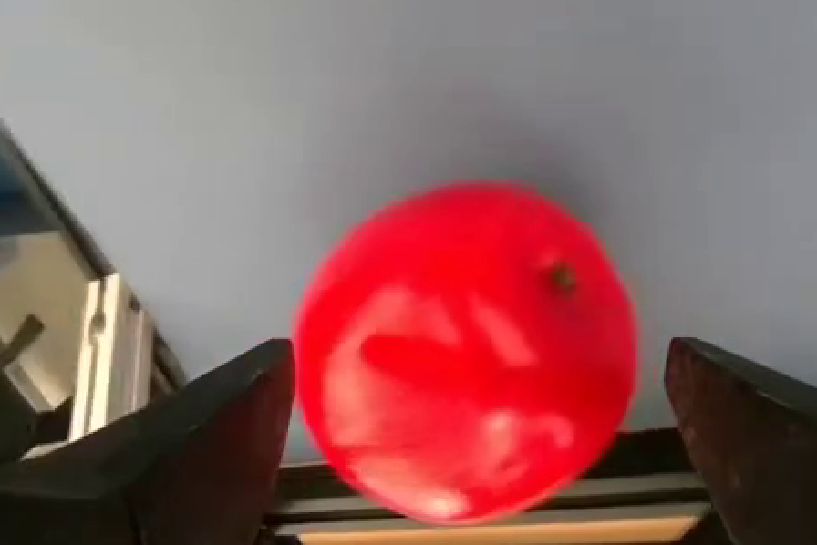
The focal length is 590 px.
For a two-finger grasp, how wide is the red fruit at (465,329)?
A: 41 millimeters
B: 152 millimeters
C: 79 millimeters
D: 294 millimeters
C
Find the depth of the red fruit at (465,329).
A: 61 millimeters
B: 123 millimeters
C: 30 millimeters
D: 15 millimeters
B
